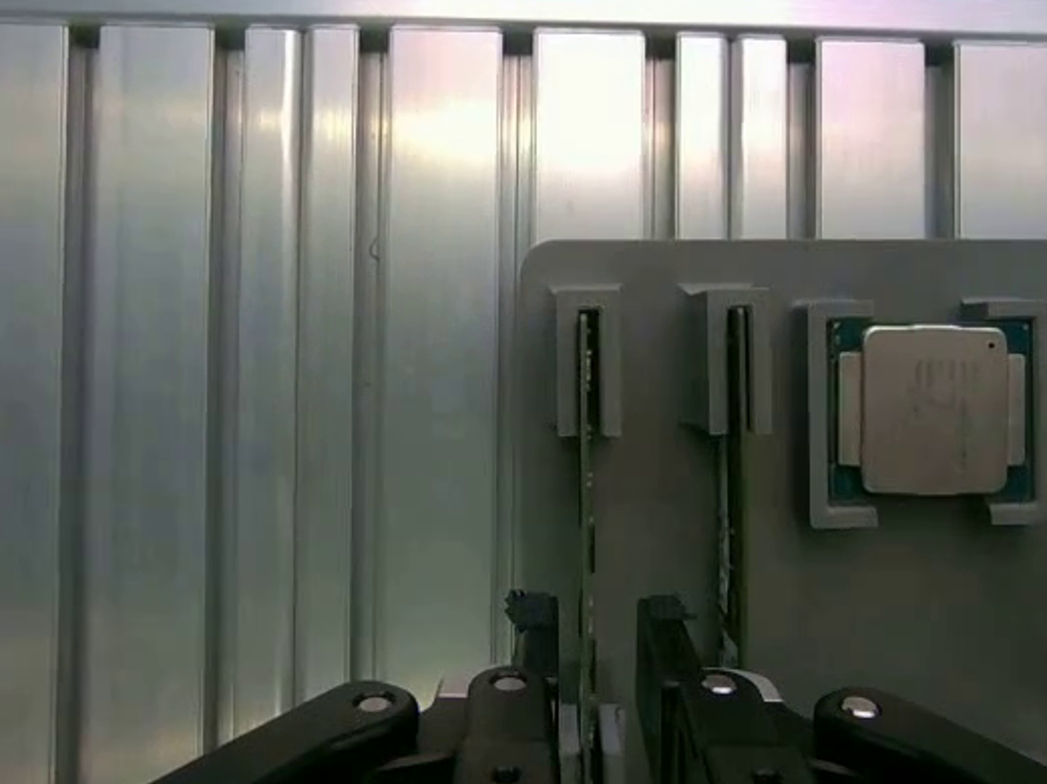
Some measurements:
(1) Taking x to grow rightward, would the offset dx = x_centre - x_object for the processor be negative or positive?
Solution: negative
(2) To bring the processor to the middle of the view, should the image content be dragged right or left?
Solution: left
